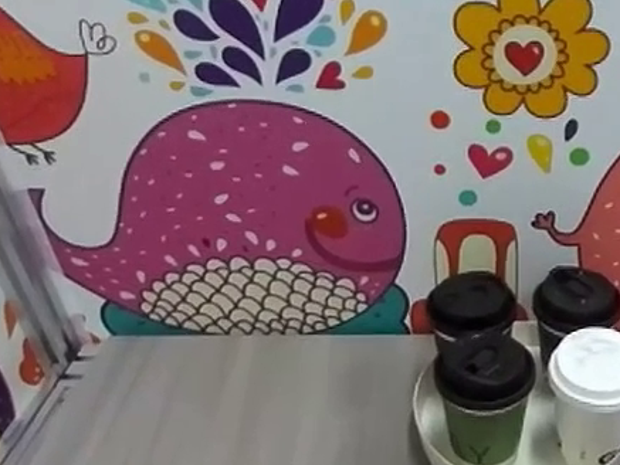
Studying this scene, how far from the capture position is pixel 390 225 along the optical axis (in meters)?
0.799

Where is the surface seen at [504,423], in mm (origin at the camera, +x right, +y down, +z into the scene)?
(167, 170, 634)

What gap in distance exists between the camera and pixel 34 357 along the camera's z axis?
37.44 inches

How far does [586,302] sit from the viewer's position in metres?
0.660

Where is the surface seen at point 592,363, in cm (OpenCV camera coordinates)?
(23.7, 11.2, 59.7)

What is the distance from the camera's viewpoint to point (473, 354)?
2.015 ft

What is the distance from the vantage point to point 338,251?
0.835 metres

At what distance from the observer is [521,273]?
794mm

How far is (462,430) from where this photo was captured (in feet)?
2.113

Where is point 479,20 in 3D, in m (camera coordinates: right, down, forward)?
(0.149, -0.191, 0.664)

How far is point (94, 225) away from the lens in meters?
0.884

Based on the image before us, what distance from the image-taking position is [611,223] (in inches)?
28.97
